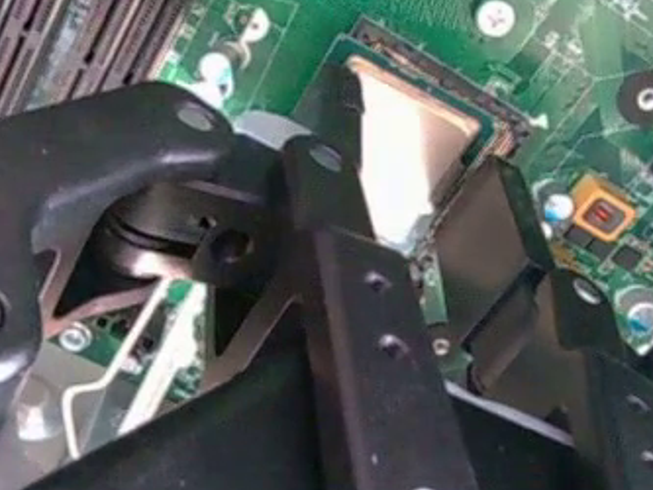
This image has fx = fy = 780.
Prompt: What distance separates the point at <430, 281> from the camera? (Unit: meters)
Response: 0.177

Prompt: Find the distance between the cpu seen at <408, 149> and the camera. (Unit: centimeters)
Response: 15.6

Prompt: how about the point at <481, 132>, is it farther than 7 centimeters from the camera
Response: yes

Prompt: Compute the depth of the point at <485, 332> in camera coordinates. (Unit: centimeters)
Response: 13.4

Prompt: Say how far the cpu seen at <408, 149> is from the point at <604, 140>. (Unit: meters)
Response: 0.042

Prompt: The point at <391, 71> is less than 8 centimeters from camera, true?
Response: no

